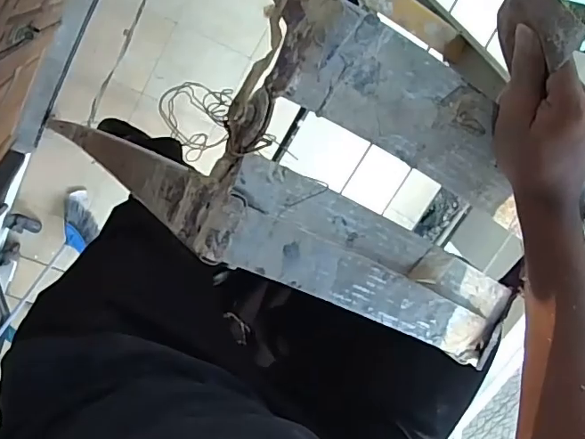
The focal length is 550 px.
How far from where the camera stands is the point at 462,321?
454 millimetres

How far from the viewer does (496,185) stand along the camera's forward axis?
0.400m

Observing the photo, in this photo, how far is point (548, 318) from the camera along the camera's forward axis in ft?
1.137

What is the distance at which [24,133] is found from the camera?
8.135 feet

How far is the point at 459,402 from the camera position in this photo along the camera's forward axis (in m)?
0.545

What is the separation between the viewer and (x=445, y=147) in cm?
37.5

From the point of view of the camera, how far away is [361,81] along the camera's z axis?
0.342 meters
